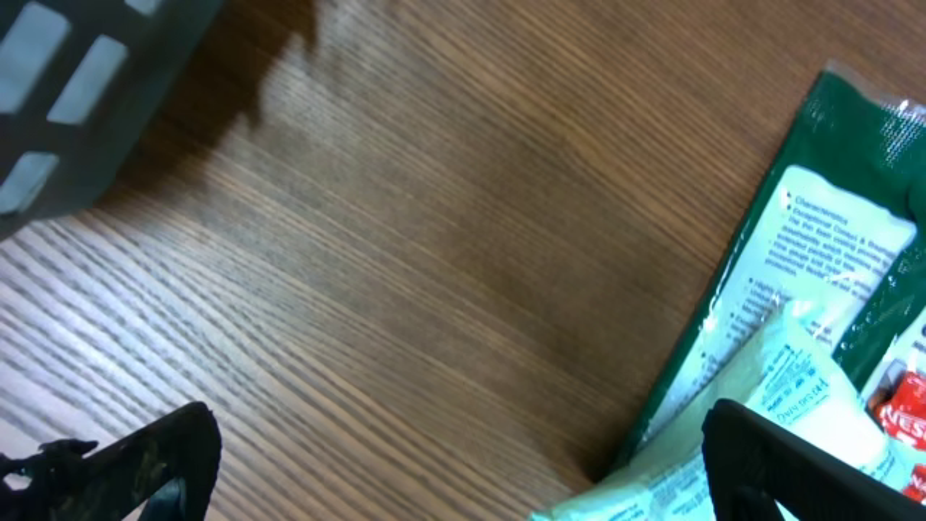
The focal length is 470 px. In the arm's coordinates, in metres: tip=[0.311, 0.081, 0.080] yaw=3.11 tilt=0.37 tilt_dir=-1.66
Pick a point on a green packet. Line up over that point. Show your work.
Green packet: pixel (828, 245)
Where the gripper would land: (456, 328)
Offset right in the image ~ 0.140 m
Offset up in the image ~ 0.034 m
Image right, in the arm's axes = (cos(yaw), sin(yaw)) = (cos(3.11), sin(3.11)) = (-1.000, 0.032)
Image up, in the arm's axes = (-sin(yaw), cos(yaw)) = (-0.032, -1.000)
Move = offset right * image right + offset up * image up = 0.140 * (-1.000, 0.032) + 0.034 * (-0.032, -1.000) = (-0.141, -0.030) m
Target = tip + move = (0.311, 0.081) + (-0.141, -0.030) = (0.170, 0.051) m
Distance to move = sqrt((-0.141)**2 + (-0.030)**2) = 0.144 m
Already lined up (within 0.02 m)? 0.144 >= 0.02, so no
